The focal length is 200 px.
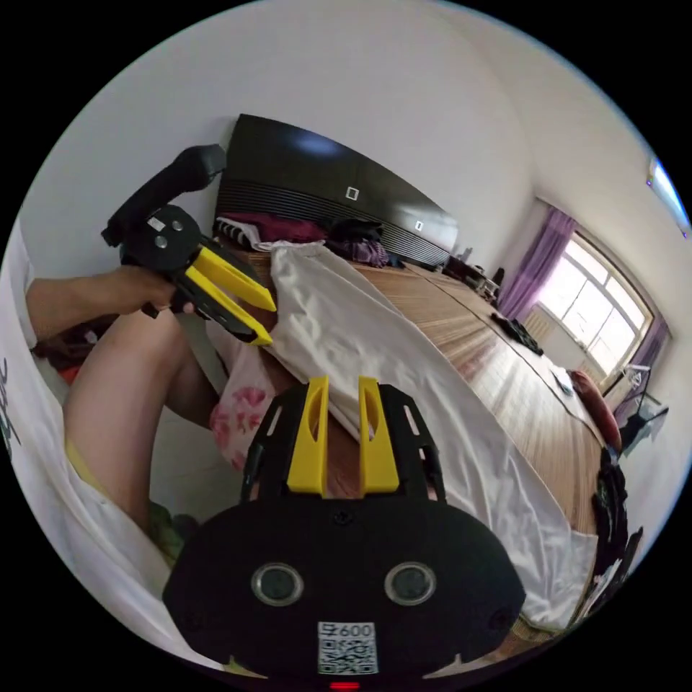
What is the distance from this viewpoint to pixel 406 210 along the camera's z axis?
2.427 metres

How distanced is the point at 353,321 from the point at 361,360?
0.672ft

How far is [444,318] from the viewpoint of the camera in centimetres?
133.7

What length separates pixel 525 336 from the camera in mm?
2044

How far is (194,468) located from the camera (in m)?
1.076

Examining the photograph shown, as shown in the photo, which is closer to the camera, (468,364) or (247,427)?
(247,427)

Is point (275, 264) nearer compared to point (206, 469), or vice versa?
point (275, 264)

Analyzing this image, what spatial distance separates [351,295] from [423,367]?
17.76 inches

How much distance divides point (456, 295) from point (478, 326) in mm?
765

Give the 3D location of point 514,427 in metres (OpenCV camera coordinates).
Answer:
(0.794, 0.324, 0.709)

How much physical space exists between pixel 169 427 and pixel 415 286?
235.6 centimetres

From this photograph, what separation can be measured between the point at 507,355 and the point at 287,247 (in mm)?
1753

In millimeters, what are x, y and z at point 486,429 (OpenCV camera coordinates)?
(501, 254, 580)

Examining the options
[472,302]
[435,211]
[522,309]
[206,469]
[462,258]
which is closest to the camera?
[206,469]

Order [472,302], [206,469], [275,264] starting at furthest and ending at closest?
1. [472,302]
2. [206,469]
3. [275,264]

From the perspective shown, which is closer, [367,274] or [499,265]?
[367,274]

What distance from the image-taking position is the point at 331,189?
1764 millimetres

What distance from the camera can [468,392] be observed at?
2.237 ft

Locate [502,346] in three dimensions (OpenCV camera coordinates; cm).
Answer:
(136.0, -8.5, 142.3)

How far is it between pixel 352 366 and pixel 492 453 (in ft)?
1.812

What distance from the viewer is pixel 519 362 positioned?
1334 mm

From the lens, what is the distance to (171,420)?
1232 mm

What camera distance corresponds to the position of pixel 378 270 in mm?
1644
